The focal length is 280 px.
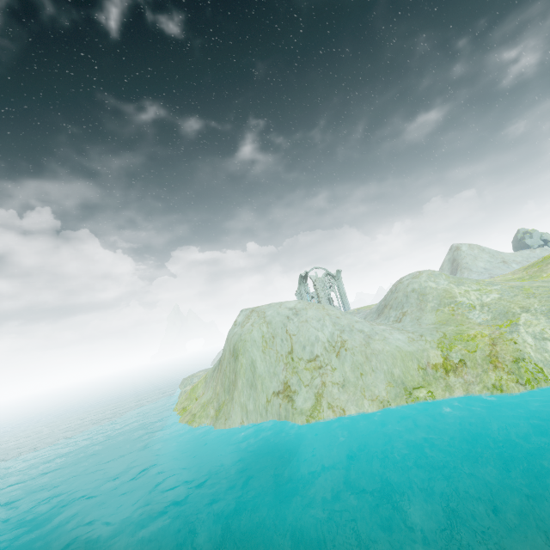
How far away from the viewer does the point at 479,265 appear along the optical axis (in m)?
58.9

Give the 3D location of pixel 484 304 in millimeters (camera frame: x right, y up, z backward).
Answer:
(15635, -2215, -20547)

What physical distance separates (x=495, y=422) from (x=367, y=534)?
8354 mm

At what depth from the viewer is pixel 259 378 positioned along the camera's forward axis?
21391mm

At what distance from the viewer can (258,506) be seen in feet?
47.8

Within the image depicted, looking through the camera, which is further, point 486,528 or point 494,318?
point 494,318

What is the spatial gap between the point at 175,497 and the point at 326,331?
14843 millimetres

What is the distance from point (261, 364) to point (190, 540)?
10627mm

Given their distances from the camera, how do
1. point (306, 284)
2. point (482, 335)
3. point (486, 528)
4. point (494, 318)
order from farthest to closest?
point (306, 284)
point (494, 318)
point (482, 335)
point (486, 528)

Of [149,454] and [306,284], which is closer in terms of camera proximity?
[149,454]

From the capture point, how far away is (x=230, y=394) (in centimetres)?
2266

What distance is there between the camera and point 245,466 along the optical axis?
61.1ft

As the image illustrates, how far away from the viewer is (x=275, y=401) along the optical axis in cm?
2012

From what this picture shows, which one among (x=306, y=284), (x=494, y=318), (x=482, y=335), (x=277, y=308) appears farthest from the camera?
(x=306, y=284)

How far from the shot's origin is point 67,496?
21.8m

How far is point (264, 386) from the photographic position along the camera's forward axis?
69.1 feet

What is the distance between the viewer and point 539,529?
1076cm

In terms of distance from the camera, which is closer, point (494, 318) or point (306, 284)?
point (494, 318)

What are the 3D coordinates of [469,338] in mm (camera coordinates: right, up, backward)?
(12741, -4134, -18000)

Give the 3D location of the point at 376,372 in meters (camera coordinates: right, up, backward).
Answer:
(6.87, -6.58, -18.56)

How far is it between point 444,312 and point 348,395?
10525 millimetres

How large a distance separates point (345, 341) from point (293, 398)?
5.57 metres

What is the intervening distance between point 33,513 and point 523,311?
37628 millimetres
